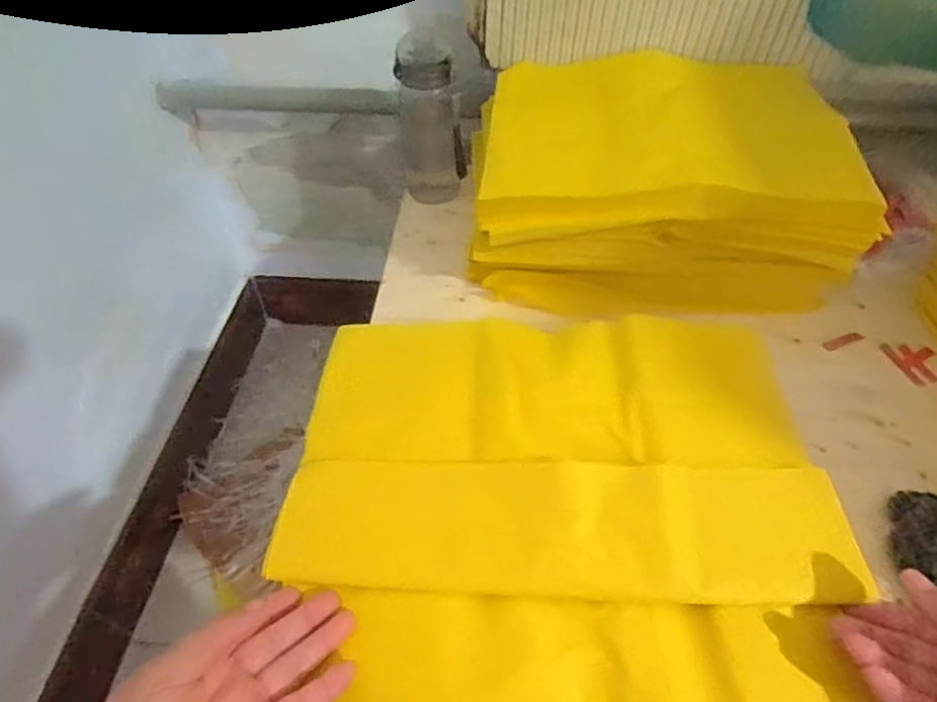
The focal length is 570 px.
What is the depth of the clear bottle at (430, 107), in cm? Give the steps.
Edges: (419, 30), (440, 203)
Actual size ≈ 21.0 cm
Size in the image = √((440 − 419)² + (203 − 30)²) = 174 px
Depth = focal length × actual size / size in the image = 570 × 21.0 / 174 = 68.8 cm
